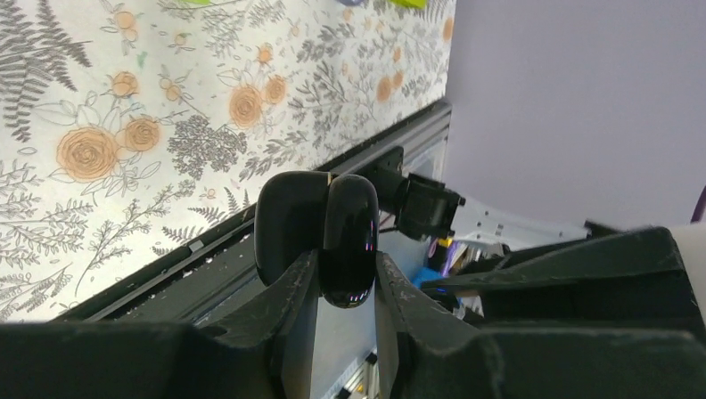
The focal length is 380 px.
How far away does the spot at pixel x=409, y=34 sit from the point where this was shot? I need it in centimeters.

The depth is 58.8 cm.

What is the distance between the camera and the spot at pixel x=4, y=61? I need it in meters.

I'd estimate 0.225 m.

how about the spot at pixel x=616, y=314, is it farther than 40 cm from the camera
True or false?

False

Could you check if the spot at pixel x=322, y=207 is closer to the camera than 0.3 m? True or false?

True

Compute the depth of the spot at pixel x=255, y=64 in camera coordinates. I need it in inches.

It's roughly 14.7 in from the lens.

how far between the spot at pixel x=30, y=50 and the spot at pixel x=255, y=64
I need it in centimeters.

Approximately 17.8 cm.

